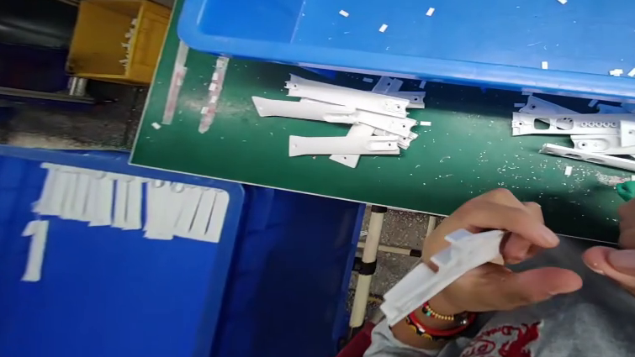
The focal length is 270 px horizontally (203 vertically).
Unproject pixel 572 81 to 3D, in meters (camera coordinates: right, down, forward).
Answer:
(0.120, -0.063, 0.096)

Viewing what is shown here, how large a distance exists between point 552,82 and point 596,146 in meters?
0.092

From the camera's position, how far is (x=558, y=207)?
16.9 centimetres

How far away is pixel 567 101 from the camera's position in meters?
0.149

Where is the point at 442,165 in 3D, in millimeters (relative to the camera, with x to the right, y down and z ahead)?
(94, -10, 219)

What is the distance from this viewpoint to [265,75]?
314 mm

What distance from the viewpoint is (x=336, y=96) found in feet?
0.793

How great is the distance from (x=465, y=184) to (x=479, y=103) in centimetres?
9.2

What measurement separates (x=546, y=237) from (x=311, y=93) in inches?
9.01

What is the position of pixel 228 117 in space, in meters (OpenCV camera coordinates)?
(-0.080, -0.082, 0.342)

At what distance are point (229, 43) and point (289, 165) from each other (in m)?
0.139

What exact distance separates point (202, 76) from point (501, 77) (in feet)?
1.032

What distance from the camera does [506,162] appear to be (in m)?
0.186

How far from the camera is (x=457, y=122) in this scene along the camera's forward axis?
0.674 feet

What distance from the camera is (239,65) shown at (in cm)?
32.9

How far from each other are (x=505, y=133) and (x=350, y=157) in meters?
0.140

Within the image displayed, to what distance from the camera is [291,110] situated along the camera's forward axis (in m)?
0.278

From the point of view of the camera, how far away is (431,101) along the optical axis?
0.216 m
